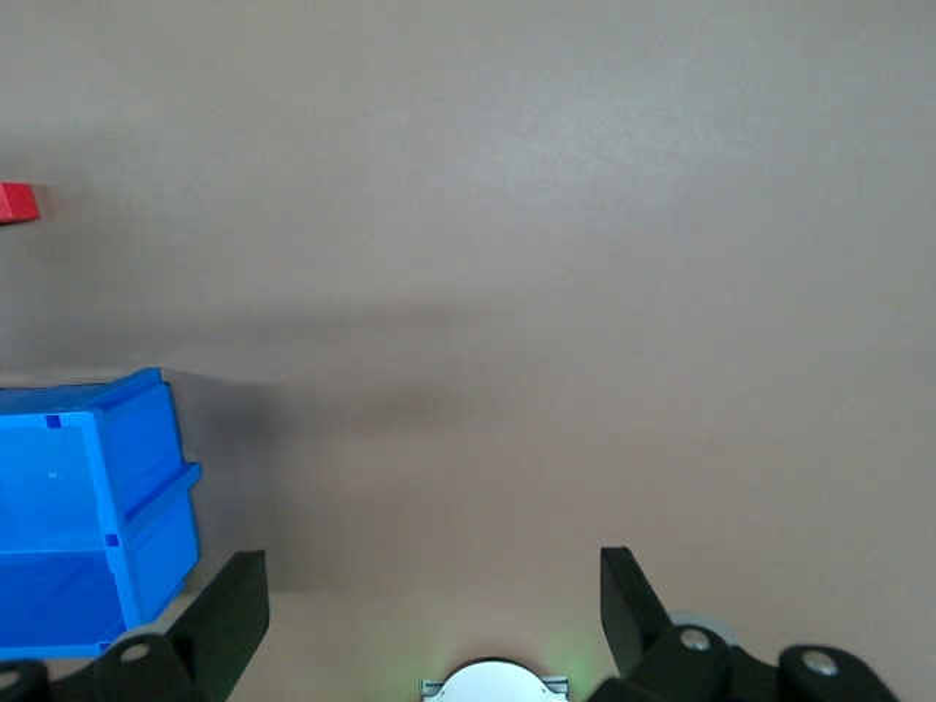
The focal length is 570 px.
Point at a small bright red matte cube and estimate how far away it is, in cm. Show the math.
Position in the image: (18, 201)
Opposite edges: (19, 183), (19, 221)
Span in the image = 221 − 183 = 38 px
Actual span ≈ 3.9 cm
Distance = focal length × actual span ÷ span in the image = 570 × 3.9 ÷ 38 = 58.5 cm
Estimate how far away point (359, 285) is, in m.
0.596
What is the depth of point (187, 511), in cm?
65.0
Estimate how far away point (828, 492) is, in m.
0.629
